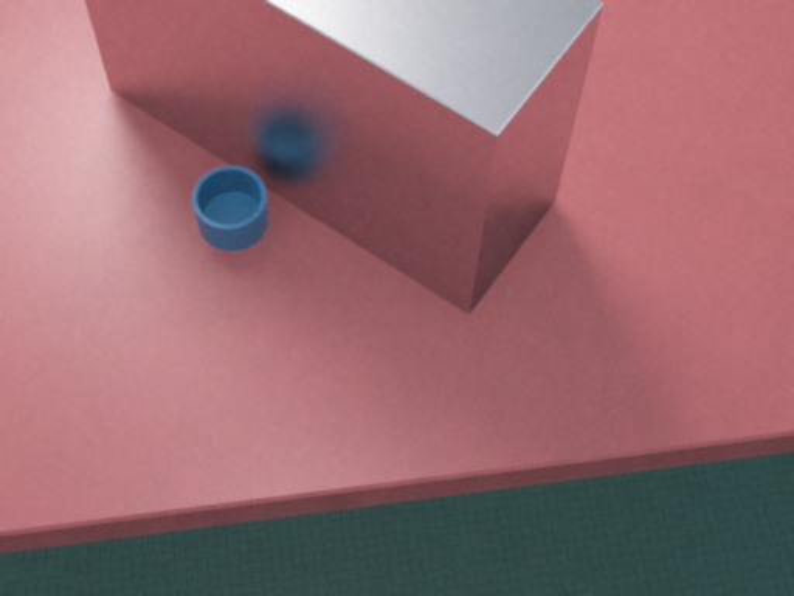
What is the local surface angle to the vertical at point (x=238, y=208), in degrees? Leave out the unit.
90
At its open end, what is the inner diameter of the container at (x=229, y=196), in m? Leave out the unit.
0.035
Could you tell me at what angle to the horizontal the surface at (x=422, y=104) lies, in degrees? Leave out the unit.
90
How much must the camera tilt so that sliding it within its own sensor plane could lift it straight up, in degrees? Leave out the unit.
63
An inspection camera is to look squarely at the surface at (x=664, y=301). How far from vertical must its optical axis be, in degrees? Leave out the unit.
0
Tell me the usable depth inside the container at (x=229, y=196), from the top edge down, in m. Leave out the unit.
0.022
